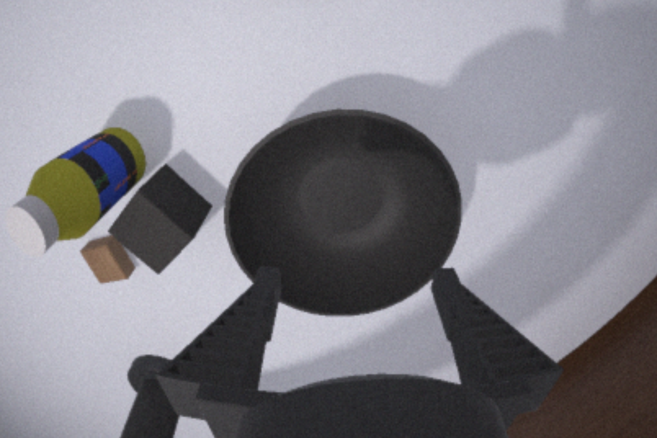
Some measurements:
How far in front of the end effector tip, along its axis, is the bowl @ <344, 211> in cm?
10.8 centimeters
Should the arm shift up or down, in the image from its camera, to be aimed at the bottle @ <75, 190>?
up
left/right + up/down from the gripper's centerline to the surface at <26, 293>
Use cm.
left 36.3 centimeters, down 14.7 centimeters
